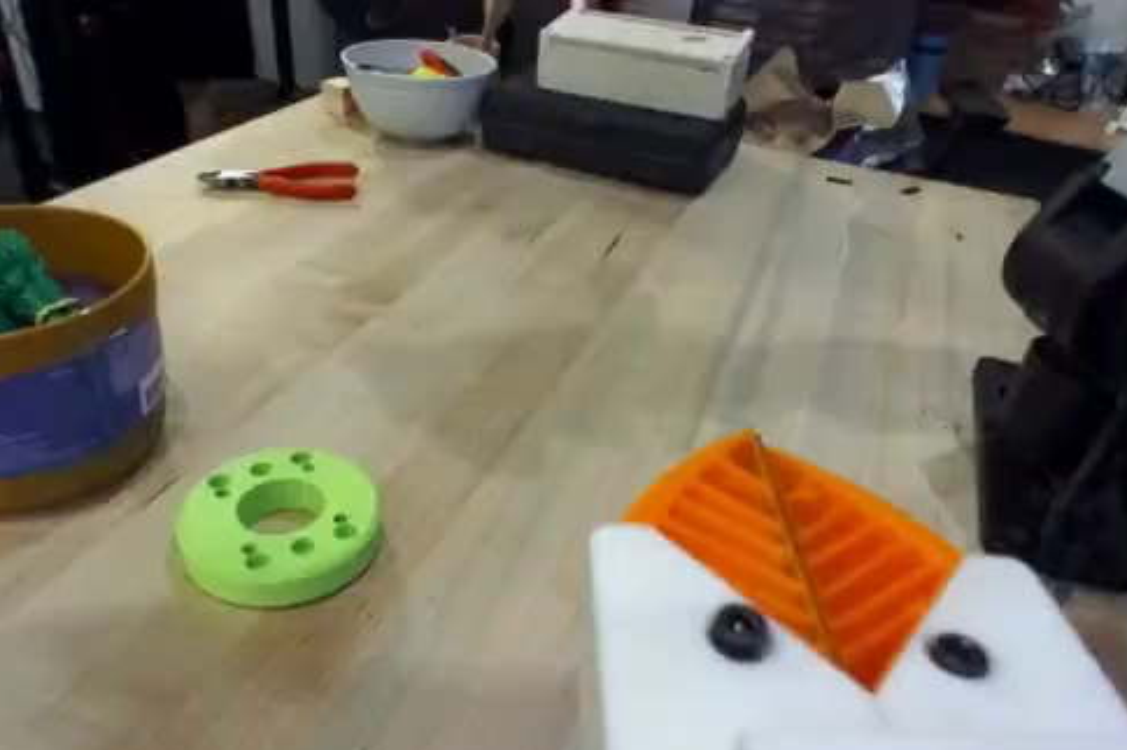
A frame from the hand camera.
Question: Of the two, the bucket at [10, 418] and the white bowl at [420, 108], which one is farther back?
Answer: Of the bucket at [10, 418] and the white bowl at [420, 108], the camera is farther from the white bowl.

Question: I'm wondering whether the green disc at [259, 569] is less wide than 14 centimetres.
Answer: Yes

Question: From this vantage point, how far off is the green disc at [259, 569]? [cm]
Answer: Looking through the camera, the green disc at [259, 569] is about 35.7 centimetres away.

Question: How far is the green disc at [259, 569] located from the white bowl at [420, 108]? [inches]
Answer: distance from the green disc at [259, 569] to the white bowl at [420, 108] is roughly 22.6 inches

